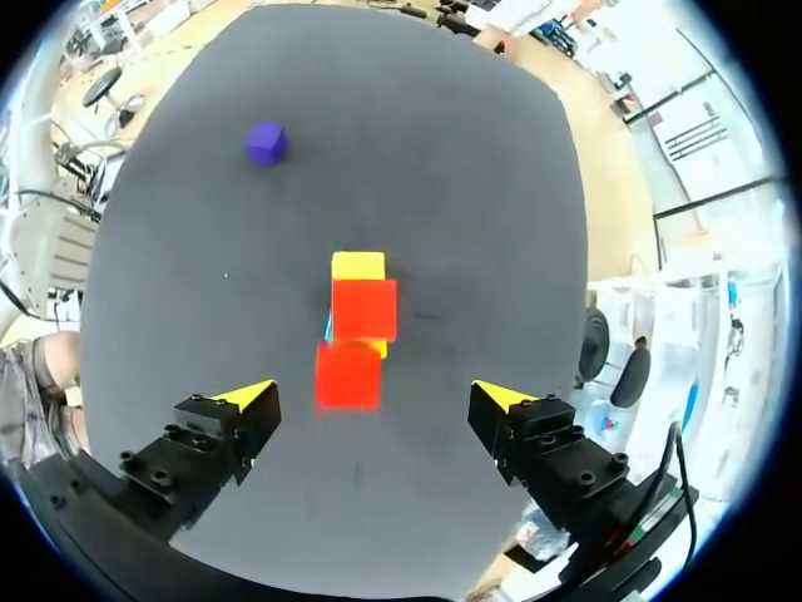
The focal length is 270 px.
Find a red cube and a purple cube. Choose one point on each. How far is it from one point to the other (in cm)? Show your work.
Red cube: pixel (364, 304), depth ≈ 12.3 cm
Purple cube: pixel (266, 143), depth ≈ 20.3 cm
Offset in the image plane ≈ 17.8 cm
Depth offset = 20.3 - 12.3 = 8.0 cm
Straight-line distance = √(offset in the image plane² + depth offset²) = √(17.8² + 8.0²) = 19.5 cm
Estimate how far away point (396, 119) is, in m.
0.26
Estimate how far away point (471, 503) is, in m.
0.25
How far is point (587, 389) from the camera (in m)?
0.93
